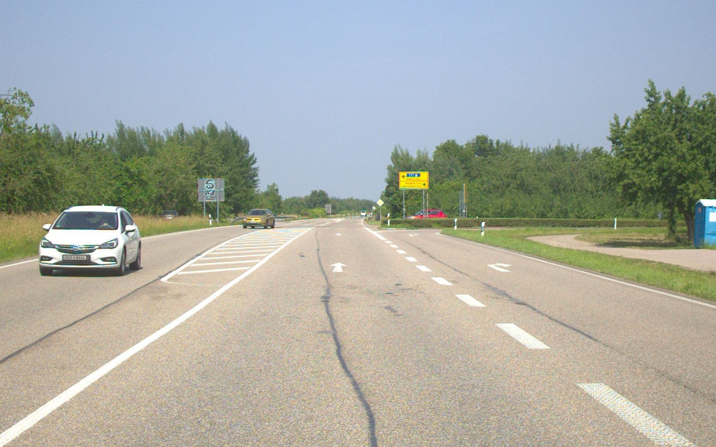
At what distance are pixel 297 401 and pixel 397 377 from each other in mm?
1659

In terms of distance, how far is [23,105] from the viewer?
60.7 meters

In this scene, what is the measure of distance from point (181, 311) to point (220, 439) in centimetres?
1090

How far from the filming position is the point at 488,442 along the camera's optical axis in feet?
28.5

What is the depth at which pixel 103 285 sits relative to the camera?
25.6 metres

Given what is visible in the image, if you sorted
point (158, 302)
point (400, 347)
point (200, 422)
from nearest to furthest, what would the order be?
point (200, 422) < point (400, 347) < point (158, 302)

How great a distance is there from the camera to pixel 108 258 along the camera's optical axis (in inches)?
1144

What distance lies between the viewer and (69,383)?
11439mm

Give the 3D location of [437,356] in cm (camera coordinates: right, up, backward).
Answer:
(80, -133, -1372)

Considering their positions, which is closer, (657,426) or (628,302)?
(657,426)

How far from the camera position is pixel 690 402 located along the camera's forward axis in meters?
10.5

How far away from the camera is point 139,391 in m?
10.9

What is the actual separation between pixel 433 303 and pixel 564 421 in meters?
11.7

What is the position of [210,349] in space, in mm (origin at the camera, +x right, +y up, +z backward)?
(-1550, -1311, -14236)

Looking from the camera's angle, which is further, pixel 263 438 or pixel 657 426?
pixel 657 426

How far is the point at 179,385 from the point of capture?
37.1 feet

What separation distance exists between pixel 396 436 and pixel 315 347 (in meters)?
5.63

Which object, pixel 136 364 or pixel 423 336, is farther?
pixel 423 336

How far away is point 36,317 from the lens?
18.3m

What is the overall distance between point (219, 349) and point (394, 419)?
16.3 feet

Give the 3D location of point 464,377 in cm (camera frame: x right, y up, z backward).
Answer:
(95, -136, -1203)

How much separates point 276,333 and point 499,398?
5.81 meters

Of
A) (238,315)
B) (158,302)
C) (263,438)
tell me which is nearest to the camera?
(263,438)
